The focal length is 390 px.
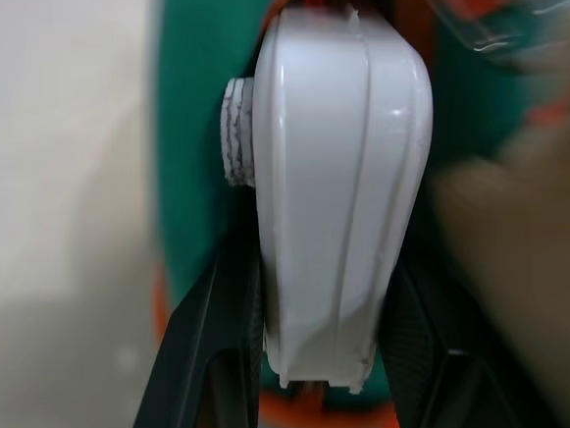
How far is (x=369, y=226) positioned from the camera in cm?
6.6

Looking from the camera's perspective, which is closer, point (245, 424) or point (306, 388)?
point (245, 424)

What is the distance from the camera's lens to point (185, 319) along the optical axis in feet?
0.21

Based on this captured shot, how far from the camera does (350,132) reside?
6.1 cm

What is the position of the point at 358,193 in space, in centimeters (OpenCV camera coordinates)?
(1.2, -0.3, 6.4)

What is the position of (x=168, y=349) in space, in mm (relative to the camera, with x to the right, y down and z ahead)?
(-19, 22, 62)

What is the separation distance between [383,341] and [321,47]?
0.187ft

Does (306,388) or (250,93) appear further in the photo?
(306,388)

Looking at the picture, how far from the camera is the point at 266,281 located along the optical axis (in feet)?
0.24

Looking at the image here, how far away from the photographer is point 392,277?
72 millimetres

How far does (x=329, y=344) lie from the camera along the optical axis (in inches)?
3.12

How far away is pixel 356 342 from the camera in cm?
7.9

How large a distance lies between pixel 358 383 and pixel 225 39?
0.07m

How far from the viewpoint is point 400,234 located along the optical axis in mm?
67

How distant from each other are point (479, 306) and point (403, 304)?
1.2cm

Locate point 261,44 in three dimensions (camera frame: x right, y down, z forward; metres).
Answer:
(-0.004, -0.032, 0.073)

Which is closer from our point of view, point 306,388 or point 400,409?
point 400,409

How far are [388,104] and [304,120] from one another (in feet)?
0.04

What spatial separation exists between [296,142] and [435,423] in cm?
5.3

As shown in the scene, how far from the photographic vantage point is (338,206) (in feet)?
0.21
